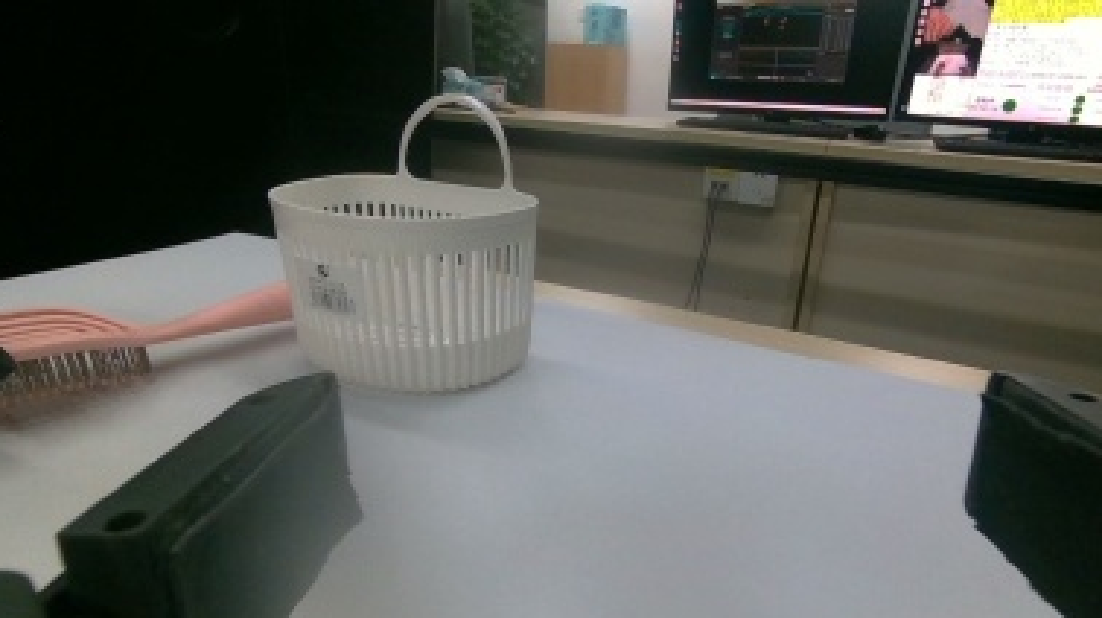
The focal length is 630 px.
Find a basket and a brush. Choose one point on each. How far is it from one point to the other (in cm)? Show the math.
Basket: pixel (403, 287), depth ≈ 32.4 cm
Brush: pixel (86, 342), depth ≈ 32.3 cm
Difference in the image plane ≈ 16.7 cm
Depth difference = 32.4 - 32.3 = 0.1 cm
Total distance = √(difference in the image plane² + depth difference²) = √(16.7² + 0.1²) = 16.7 cm
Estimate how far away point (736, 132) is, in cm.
149.1
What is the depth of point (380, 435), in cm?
31.4
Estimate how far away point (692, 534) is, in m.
0.256
